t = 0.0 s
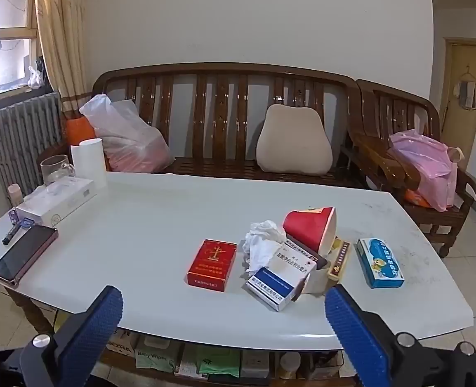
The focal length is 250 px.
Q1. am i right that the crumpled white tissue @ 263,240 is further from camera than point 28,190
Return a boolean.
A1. false

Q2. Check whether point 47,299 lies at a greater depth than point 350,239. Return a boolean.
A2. false

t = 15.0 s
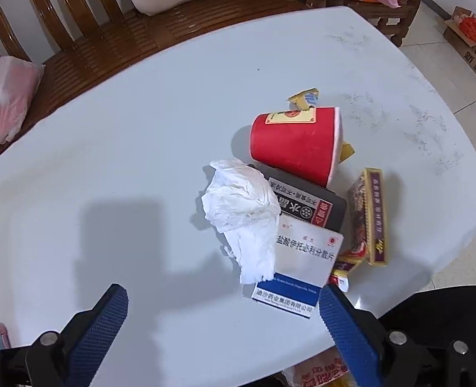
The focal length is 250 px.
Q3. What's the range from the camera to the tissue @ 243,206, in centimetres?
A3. roughly 21 centimetres

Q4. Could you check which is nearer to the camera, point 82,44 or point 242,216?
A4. point 242,216

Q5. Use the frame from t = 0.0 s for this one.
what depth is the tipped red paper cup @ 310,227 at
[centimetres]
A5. roughly 40 centimetres

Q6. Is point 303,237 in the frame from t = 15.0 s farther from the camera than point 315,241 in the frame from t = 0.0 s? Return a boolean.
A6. false

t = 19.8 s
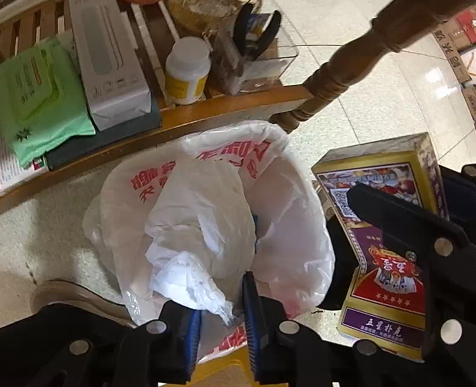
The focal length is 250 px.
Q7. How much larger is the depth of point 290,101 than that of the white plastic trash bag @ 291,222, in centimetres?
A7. roughly 6 centimetres

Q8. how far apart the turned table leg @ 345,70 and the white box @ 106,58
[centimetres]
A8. roughly 30 centimetres

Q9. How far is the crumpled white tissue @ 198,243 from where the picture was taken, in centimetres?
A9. roughly 10 centimetres

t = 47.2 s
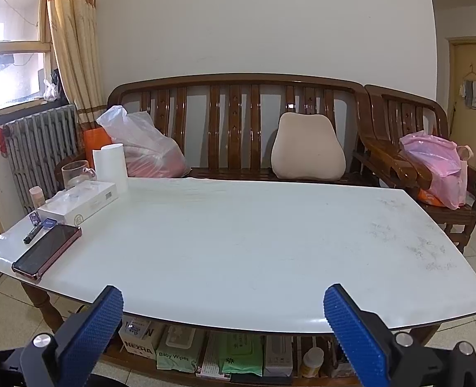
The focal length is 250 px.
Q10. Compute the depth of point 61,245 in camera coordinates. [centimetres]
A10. roughly 38 centimetres

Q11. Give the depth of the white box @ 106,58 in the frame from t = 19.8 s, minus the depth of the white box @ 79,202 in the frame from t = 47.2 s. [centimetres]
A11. -27 centimetres

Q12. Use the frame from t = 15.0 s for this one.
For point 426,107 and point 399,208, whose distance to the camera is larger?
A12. point 426,107

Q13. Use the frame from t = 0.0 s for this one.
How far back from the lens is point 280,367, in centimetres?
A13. roughly 49 centimetres

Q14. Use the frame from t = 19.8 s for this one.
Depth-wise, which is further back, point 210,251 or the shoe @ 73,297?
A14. the shoe @ 73,297

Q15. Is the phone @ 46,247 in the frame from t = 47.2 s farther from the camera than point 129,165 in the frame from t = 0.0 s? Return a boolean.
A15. false

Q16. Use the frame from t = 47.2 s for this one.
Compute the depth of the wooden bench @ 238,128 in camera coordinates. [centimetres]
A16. roughly 147 centimetres

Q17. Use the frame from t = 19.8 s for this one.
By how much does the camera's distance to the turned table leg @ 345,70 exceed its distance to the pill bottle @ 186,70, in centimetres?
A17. roughly 7 centimetres

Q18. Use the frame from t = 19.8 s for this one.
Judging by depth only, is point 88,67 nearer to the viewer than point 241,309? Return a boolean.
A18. false

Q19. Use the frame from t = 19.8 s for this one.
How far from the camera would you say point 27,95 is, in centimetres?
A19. roughly 19 centimetres

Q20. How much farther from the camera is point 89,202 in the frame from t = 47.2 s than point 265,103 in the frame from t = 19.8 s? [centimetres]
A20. 16 centimetres

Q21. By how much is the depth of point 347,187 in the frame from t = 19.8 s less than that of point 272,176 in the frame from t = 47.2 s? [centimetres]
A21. 128 centimetres

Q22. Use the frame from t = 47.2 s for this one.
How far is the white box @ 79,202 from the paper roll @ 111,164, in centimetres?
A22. roughly 14 centimetres

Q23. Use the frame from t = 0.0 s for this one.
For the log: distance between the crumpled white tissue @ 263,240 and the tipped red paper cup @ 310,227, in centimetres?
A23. roughly 9 centimetres

